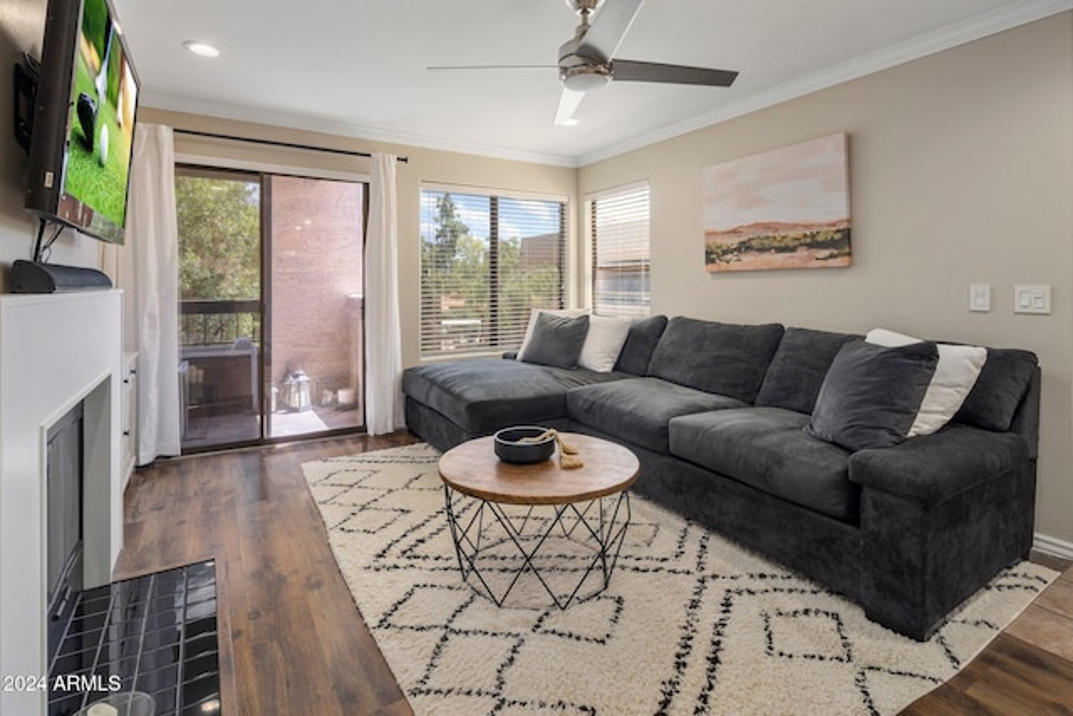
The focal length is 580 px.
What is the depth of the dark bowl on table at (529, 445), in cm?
225.8
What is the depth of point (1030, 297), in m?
2.557
